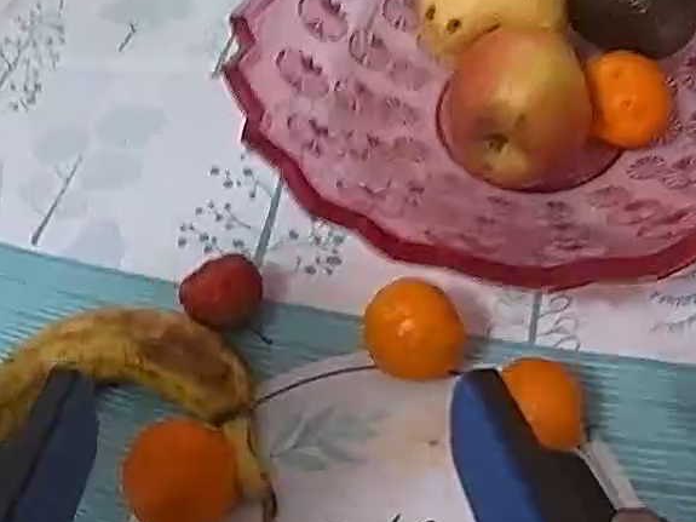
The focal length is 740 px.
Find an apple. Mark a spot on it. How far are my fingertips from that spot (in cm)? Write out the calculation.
Where the fingertips would meet: pixel (279, 392), depth ≈ 12.9 cm
Apple: pixel (515, 105), depth ≈ 28.1 cm
Forward = object depth - fingertip depth = 28.1 - 12.9 = 15.2 cm
Right of the fingertips ≈ 9.5 cm
Down from the fingertips ≈ -6.9 cm
Total distance = √(forward² + right² + down²) = √(15.2² + 9.5² + (-6.9)²) = 19.2 cm
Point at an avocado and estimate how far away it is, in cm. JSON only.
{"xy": [643, 1], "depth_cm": 30.5}
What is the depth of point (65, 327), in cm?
30.5
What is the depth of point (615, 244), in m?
0.253
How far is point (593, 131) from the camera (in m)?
0.319
